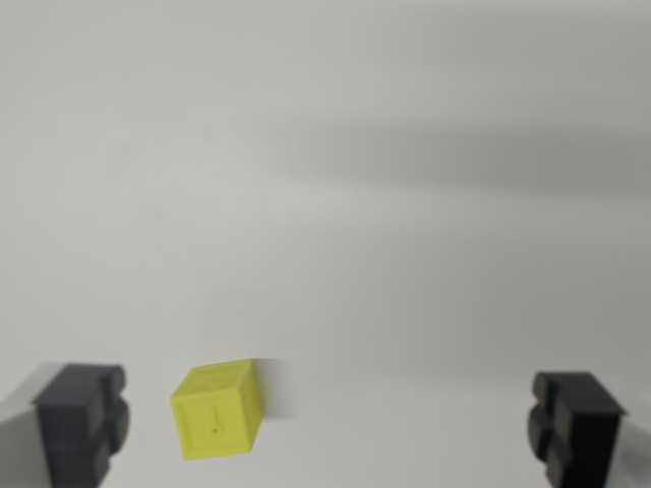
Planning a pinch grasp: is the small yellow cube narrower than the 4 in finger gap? Yep.
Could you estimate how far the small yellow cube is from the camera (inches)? 15.6 in.
